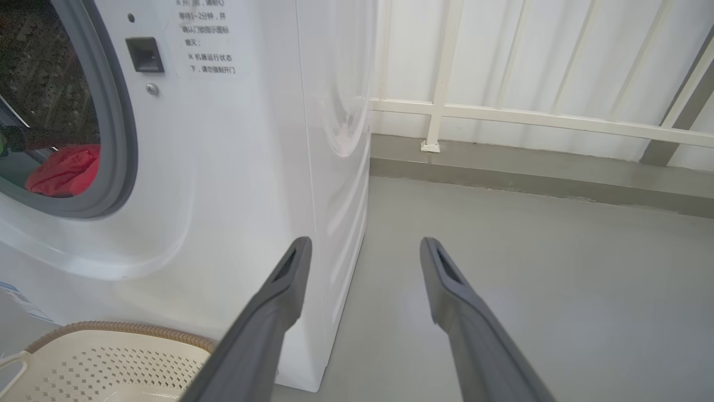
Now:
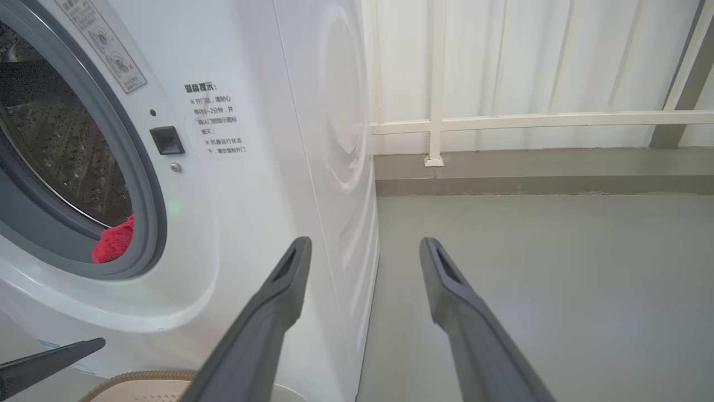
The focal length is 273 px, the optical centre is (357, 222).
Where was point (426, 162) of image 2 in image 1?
[422, 146]
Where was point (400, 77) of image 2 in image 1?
[409, 53]
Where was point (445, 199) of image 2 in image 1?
[437, 186]
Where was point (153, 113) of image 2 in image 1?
[131, 18]
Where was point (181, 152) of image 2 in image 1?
[159, 70]
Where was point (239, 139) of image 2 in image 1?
[228, 57]
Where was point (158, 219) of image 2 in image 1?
[127, 152]
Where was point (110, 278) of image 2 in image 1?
[71, 216]
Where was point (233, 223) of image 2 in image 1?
[213, 162]
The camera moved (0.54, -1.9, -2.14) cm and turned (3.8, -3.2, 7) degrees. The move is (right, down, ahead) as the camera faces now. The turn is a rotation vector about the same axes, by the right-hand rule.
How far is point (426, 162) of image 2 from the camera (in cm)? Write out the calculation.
In image 1: (422, 146)
Lens distortion: small
With the camera's turn undone = (422, 146) rotated by (-3.8, 3.2, -7) degrees = (428, 156)
Parallax in y = 156 - 162 = -6 px, too small to triangulate
Depth ~ 113.8 cm
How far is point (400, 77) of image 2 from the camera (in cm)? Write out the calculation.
In image 1: (409, 53)
Lens distortion: small
With the camera's turn undone = (409, 53) rotated by (-3.8, 3.2, -7) degrees = (403, 70)
Parallax in y = 70 - 77 = -7 px, too small to triangulate
Depth ~ 106.0 cm
